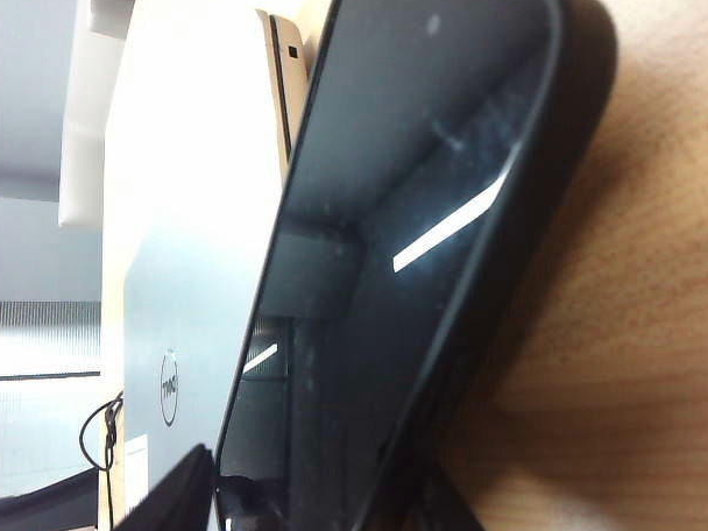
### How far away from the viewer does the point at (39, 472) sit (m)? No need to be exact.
2.83 m or so.

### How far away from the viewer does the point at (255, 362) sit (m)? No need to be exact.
0.14 m or so.

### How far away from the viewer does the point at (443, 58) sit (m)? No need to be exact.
0.08 m or so.

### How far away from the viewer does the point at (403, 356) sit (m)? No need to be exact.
0.09 m or so.

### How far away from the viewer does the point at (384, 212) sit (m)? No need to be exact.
0.09 m or so.

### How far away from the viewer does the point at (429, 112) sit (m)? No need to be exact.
0.08 m or so.

